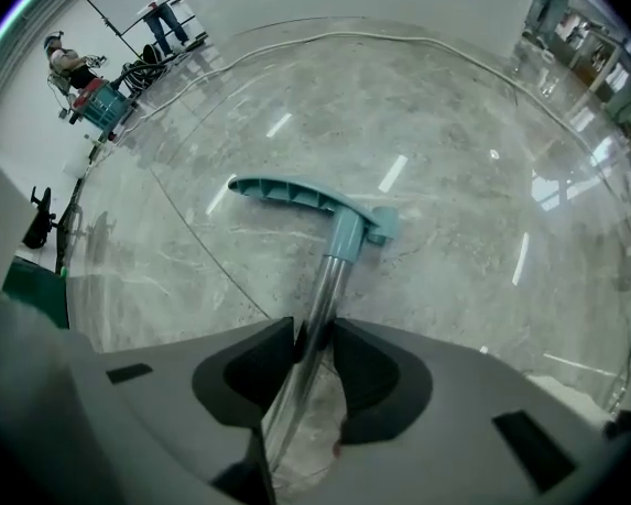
Input: The dustpan pole near [327, 277] — depth? Tell me briefly.
Output: About 10.6cm from the camera.
Input: i need the depth for the spot at pixel [416, 314]
Answer in a sentence.
Output: It's about 10.0cm away.
Input: What is the distance between the dustpan pole near [327, 277] and the spot at pixel [416, 314], measured point to point? Tell me briefly.
Output: roughly 6.6cm
Input: Now find how far the spot at pixel [167, 166] is from the spot at pixel [464, 184]. Tell me briefly.
Output: Around 37.1cm, point to point.
Input: How far away from the viewer does the spot at pixel [464, 184] sit? Tell me briefly.
Output: 10.4cm or so.
Input: How far away from the viewer does the spot at pixel [236, 117] sit? Tell me briefly.
Output: 17.1cm or so.
